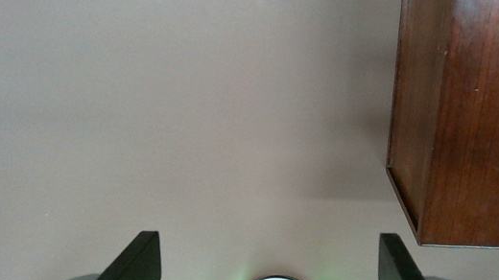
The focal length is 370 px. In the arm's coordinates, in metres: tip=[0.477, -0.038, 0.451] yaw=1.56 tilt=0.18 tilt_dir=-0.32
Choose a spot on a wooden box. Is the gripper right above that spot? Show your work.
Wooden box: pixel (493, 143)
Going straight down, the gripper lands at: (301, 78)
Offset right in the picture: about 0.214 m
Offset up in the picture: about -0.040 m
Picture right, in the arm's axes = (cos(yaw), sin(yaw)) = (cos(1.56), sin(1.56)) = (0.011, 1.000)
Picture up, in the arm's axes = (-sin(yaw), cos(yaw)) = (-1.000, 0.011)
Move = offset right * picture right + offset up * picture up = 0.214 * (0.011, 1.000) + (-0.040) * (-1.000, 0.011) = (0.042, 0.214) m
Target = tip + move = (0.477, -0.038) + (0.042, 0.214) = (0.519, 0.176) m
Length of the move = sqrt(0.042^2 + 0.214^2) = 0.218 m
Lined up (within 0.02 m)? 0.218 >= 0.02, so no
